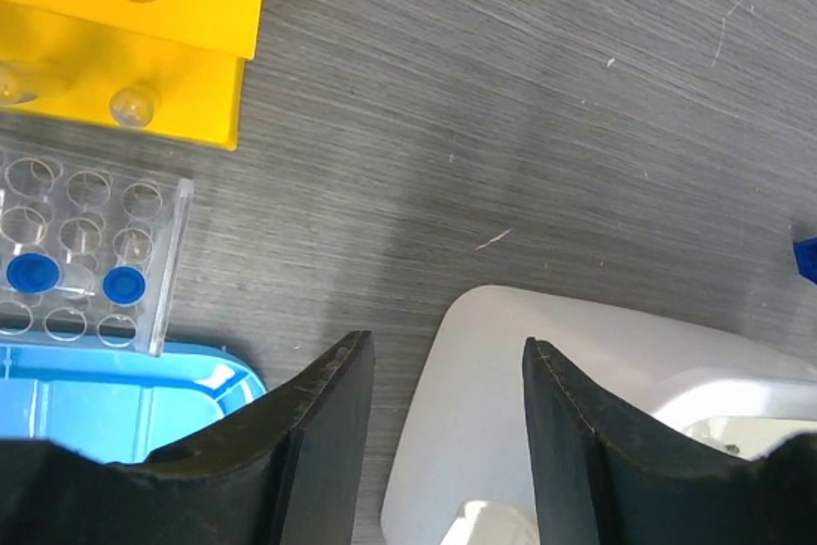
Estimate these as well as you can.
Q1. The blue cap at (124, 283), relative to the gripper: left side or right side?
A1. left

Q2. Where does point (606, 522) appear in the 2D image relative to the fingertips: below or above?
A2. below

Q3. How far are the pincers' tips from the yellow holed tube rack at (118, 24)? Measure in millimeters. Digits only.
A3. 131

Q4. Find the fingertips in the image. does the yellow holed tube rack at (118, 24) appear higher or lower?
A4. higher

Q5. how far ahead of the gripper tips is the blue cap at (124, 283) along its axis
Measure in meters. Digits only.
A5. 0.041

